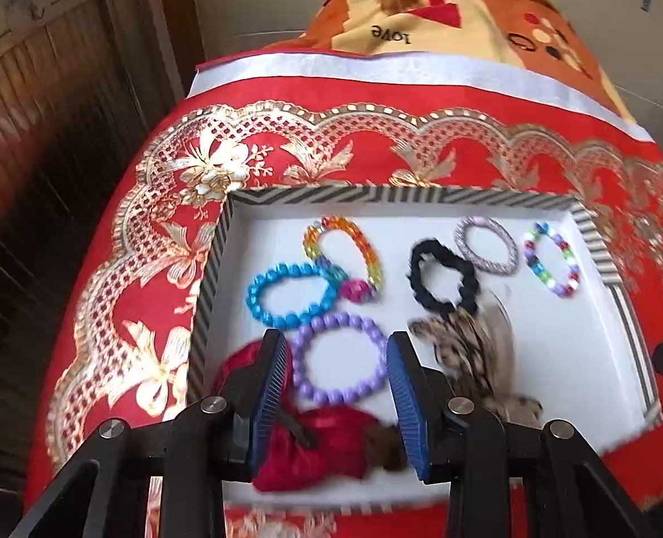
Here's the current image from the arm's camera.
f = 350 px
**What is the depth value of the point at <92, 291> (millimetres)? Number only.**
255

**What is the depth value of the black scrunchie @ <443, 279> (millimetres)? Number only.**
263

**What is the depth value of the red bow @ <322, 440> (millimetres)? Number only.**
183

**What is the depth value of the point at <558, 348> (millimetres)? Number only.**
228

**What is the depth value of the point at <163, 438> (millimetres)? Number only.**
70

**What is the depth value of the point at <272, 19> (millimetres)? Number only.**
575

